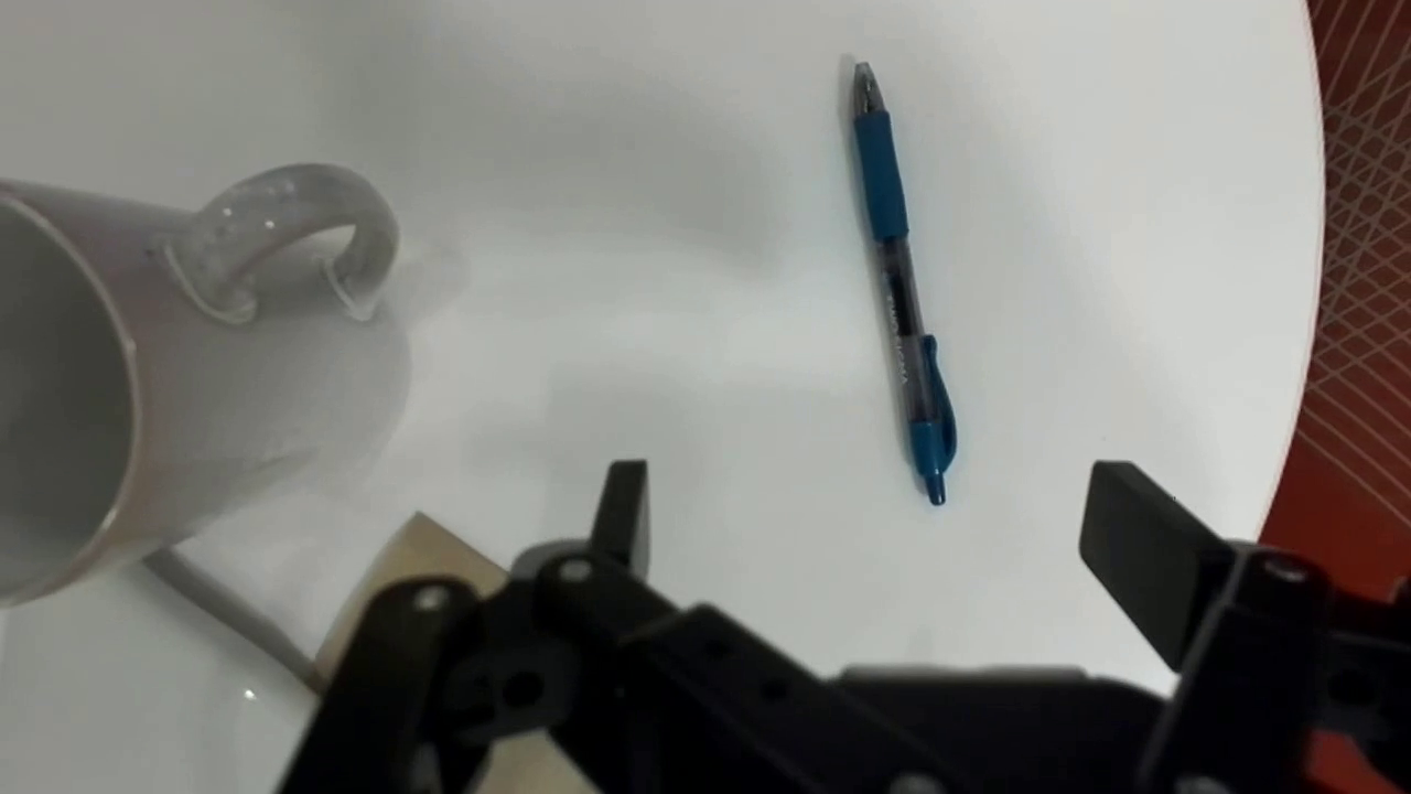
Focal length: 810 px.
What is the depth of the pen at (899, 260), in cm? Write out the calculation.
Actual size ≈ 14.6 cm
Edges: (862, 63), (944, 498)
Size in the image = √((944 − 862)² + (498 − 63)²) = 443 px
Depth = focal length × actual size / size in the image = 810 × 14.6 / 443 = 26.7 cm
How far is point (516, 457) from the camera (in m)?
0.28
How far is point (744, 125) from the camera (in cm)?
26.6
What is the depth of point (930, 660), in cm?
28.8
